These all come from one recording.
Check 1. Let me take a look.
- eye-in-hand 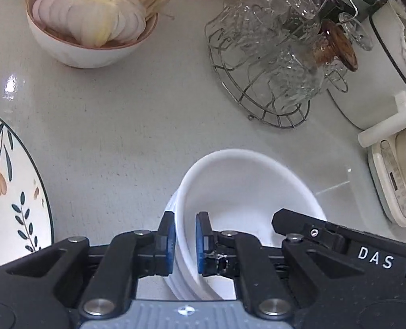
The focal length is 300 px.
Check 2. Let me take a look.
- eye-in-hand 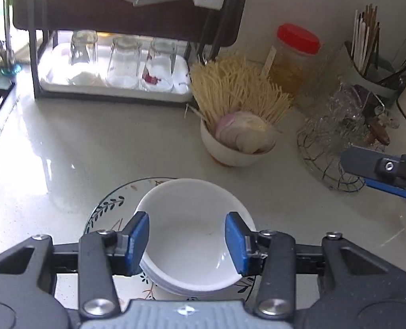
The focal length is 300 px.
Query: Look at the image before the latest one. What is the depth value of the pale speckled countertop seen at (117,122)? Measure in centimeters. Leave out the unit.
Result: 25.9
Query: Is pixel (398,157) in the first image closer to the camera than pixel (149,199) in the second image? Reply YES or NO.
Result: NO.
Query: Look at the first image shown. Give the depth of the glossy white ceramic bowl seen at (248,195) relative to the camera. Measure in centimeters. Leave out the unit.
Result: 20.8
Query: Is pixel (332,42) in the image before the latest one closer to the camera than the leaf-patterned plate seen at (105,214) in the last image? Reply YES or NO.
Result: YES.
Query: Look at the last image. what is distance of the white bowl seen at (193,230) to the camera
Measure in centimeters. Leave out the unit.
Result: 34.2
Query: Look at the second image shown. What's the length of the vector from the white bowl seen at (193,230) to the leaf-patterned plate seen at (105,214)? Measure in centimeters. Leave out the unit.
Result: 10.2
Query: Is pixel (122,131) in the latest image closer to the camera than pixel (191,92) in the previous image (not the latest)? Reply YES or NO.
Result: NO.
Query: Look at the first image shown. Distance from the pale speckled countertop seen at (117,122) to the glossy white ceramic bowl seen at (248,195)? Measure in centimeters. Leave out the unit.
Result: 13.4
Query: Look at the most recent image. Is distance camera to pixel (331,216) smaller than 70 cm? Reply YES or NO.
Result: YES.
